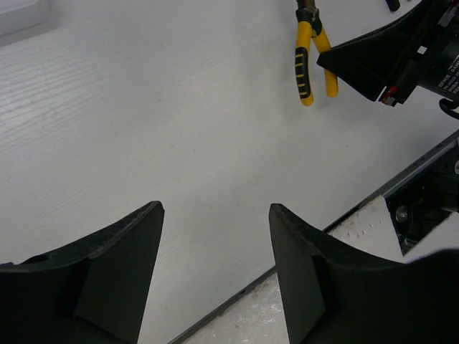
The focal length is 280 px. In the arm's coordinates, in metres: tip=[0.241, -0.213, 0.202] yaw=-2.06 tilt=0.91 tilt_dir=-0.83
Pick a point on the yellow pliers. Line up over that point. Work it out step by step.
Yellow pliers: pixel (310, 24)
Where the gripper would land: (158, 185)
Error right in the picture ≈ 0.140 m
Error up in the picture ≈ 0.170 m
Picture right, in the arm's axes = (cos(yaw), sin(yaw)) = (cos(-2.06), sin(-2.06)) = (-0.470, -0.883)
Picture up, in the arm's axes = (-sin(yaw), cos(yaw)) = (0.883, -0.470)
Move = error right · picture right + error up · picture up = 0.140 · (-0.470, -0.883) + 0.170 · (0.883, -0.470) = (0.084, -0.204) m
Target = tip + move = (0.241, -0.213) + (0.084, -0.204) = (0.325, -0.417) m
Distance to move = √(0.084² + (-0.204)²) = 0.221 m
Already lined up (within 0.02 m)? 0.221 ≥ 0.02, so no
